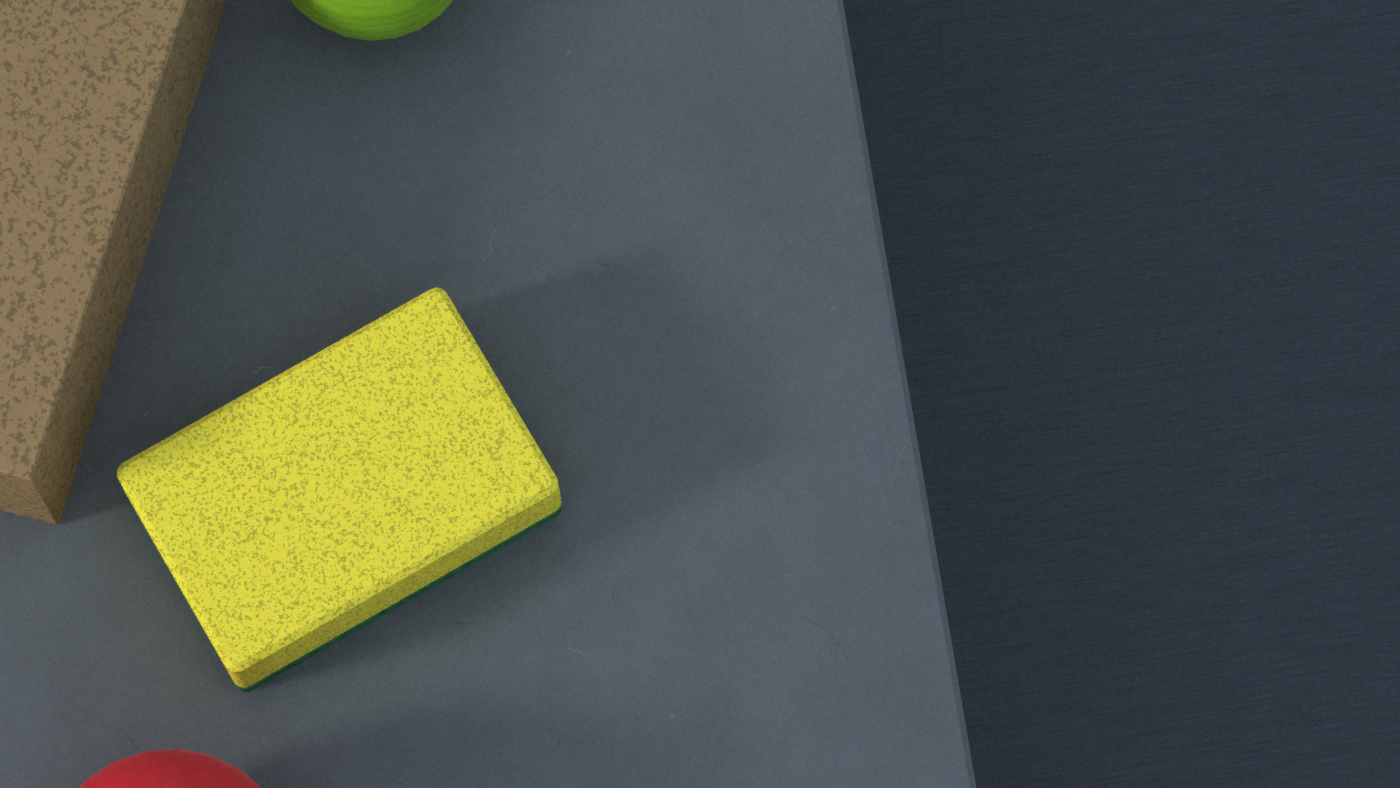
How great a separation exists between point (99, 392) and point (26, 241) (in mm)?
67

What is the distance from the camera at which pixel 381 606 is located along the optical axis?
1.56 m

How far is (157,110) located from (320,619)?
0.16m

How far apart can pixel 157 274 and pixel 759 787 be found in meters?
0.24

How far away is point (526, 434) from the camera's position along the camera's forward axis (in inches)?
61.27

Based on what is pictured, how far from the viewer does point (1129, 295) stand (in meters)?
2.29

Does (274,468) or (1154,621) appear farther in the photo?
(1154,621)

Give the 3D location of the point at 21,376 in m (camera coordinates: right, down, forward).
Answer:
(-0.200, -0.005, 1.534)

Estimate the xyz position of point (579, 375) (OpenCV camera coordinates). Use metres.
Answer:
(-0.037, -0.006, 1.594)

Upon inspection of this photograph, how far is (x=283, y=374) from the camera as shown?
1562 mm

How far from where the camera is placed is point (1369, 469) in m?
2.27

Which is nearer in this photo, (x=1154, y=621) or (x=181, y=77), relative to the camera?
(x=181, y=77)

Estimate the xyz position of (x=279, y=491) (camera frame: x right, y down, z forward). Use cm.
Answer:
(-12.5, 2.9, 155.2)

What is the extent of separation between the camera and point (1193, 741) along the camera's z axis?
223.7 centimetres

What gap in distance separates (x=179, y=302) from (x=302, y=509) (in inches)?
3.58

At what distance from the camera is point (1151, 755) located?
2.24 m

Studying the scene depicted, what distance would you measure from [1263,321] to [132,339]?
804 mm

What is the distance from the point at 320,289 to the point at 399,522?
0.09 m

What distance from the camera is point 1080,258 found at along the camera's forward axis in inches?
90.22

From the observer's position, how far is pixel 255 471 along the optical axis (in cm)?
155.4

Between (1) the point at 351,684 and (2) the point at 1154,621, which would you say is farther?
(2) the point at 1154,621
